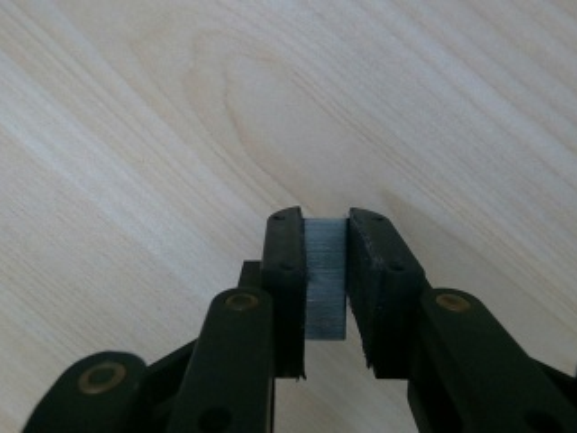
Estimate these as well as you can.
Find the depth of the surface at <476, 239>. about 0.13 m
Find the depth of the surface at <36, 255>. about 0.14 m
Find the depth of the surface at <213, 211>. about 0.14 m
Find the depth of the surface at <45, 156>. about 0.14 m
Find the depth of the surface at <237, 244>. about 0.14 m
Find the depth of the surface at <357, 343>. about 0.14 m
